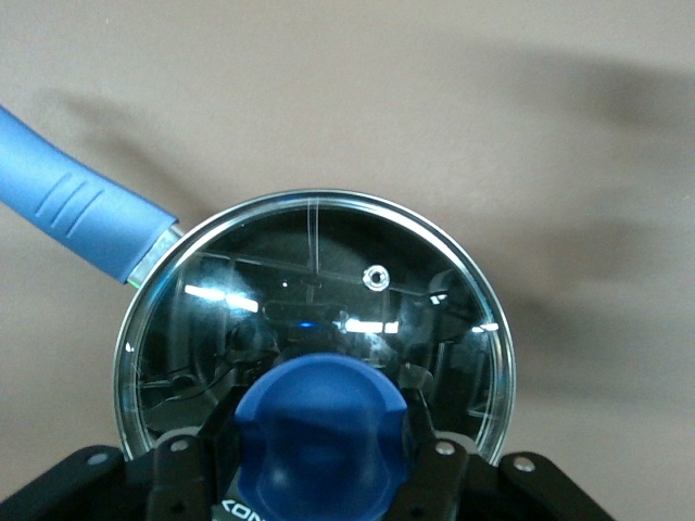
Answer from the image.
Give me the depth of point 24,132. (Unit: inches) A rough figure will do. 6 inches
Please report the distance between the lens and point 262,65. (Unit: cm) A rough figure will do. 25 centimetres
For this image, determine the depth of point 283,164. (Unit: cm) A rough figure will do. 25 centimetres
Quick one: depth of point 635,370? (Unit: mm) 283 millimetres
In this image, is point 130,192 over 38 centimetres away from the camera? no
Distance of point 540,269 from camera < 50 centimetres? yes
